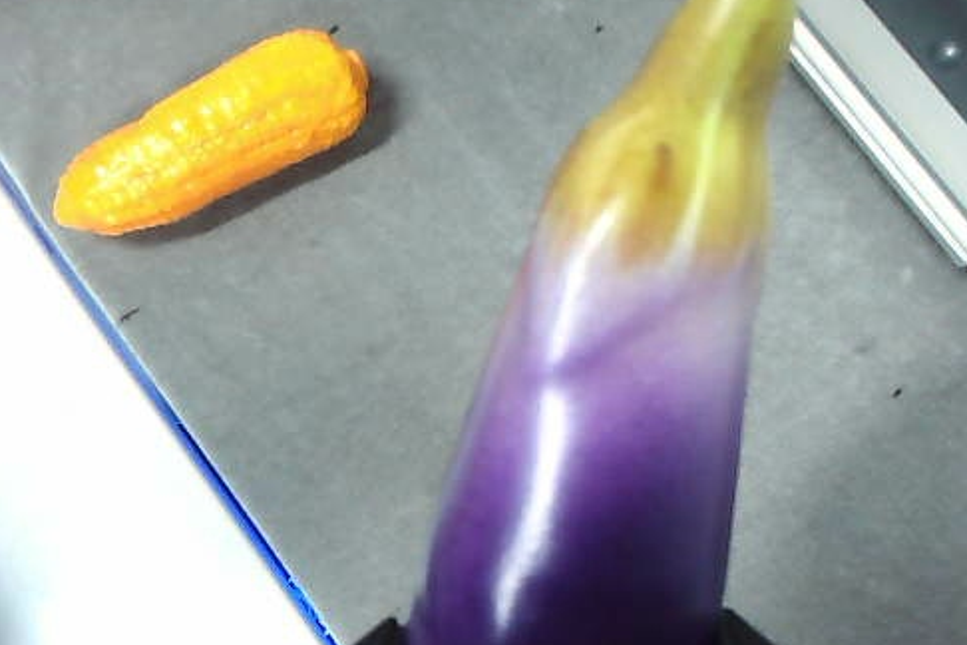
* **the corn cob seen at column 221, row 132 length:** 141 mm.
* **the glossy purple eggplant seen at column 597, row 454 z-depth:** 98 mm.
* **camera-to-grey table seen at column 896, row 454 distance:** 391 mm.
